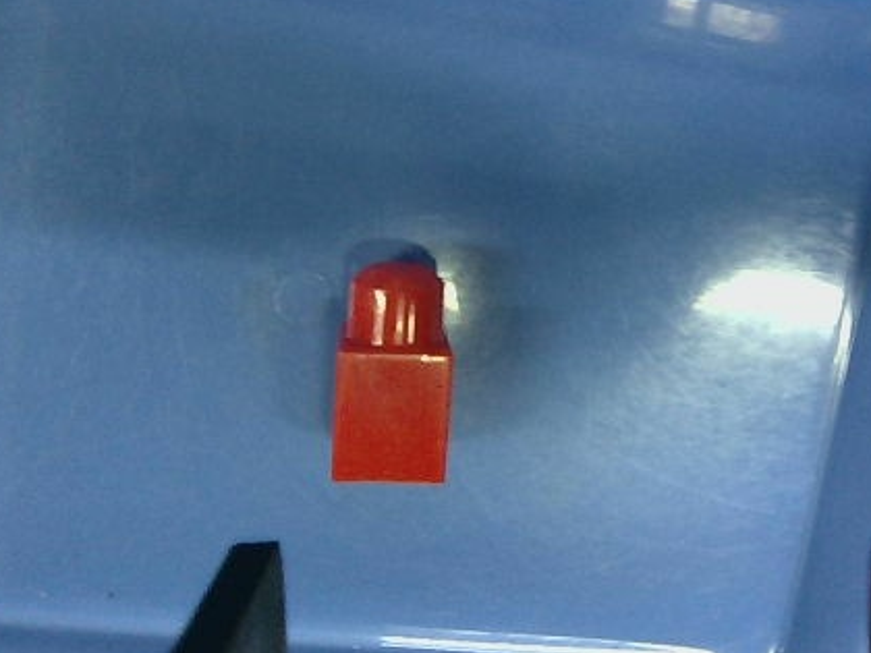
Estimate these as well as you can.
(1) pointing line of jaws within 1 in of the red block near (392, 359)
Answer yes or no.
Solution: no
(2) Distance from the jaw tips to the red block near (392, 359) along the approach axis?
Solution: 94 mm.
